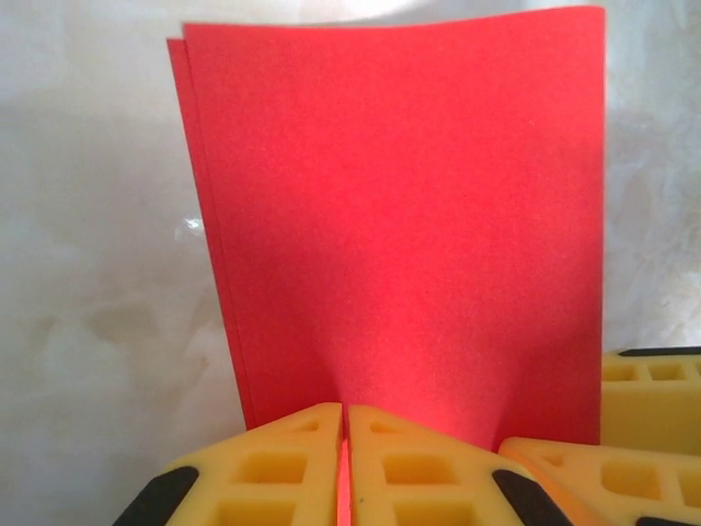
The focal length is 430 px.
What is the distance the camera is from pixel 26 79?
6.1 centimetres

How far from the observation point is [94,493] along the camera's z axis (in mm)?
73

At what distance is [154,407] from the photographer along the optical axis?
0.250 ft

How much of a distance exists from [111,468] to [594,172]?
0.394 feet

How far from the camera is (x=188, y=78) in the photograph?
2.81 inches

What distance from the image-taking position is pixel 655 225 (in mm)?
156

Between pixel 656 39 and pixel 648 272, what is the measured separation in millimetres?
79

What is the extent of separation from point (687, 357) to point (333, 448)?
94mm

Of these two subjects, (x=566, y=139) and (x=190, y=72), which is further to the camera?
(x=566, y=139)

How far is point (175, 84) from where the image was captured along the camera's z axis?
0.07 m

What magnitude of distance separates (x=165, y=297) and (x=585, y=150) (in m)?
0.10

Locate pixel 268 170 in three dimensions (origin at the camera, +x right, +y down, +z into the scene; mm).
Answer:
(-13, -17, 78)

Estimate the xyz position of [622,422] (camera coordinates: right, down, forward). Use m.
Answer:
(0.070, 0.039, 0.107)

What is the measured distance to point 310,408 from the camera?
8.7cm

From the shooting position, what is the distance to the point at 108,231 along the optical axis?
69 mm

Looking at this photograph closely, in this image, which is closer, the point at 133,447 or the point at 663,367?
the point at 133,447

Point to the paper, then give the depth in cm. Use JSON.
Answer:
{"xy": [405, 219], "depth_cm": 9.0}

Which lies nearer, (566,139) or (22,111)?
(22,111)

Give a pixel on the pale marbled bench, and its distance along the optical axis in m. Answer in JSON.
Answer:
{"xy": [89, 275], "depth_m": 0.068}
